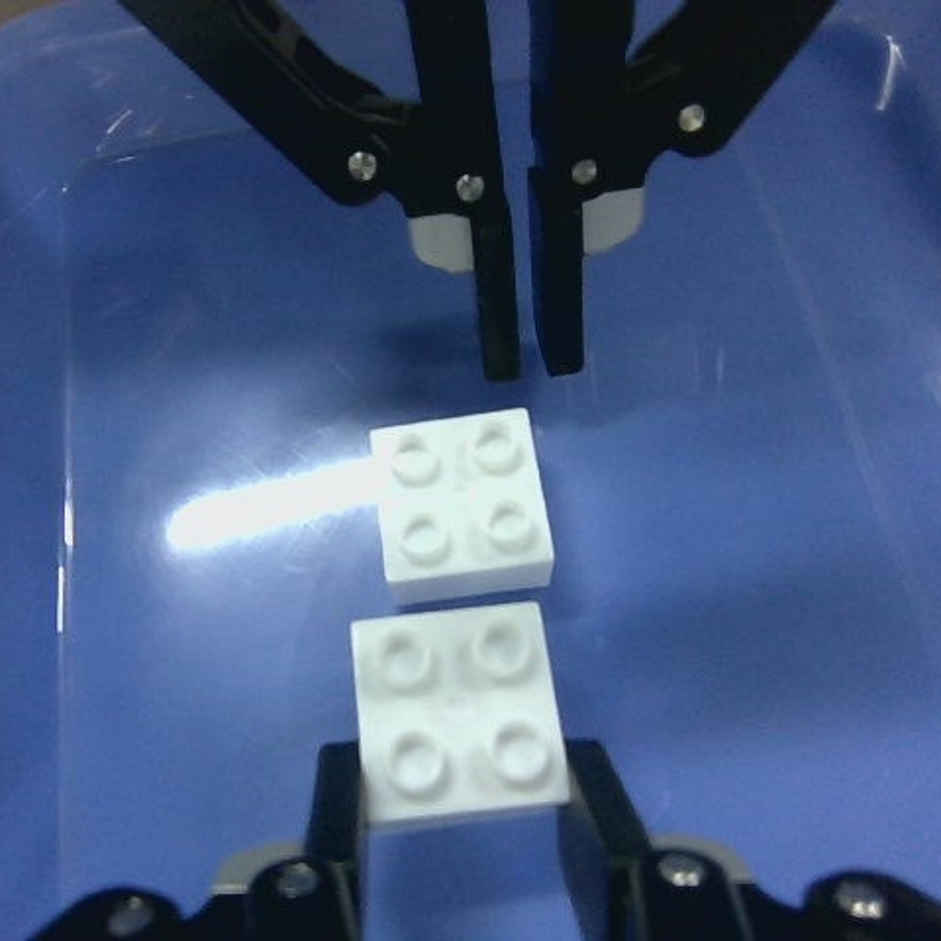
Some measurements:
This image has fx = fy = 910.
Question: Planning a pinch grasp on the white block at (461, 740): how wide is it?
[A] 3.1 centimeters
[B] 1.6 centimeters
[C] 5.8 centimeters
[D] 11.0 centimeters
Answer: A

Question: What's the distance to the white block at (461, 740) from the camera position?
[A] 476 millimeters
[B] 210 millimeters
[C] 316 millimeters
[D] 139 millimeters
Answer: D

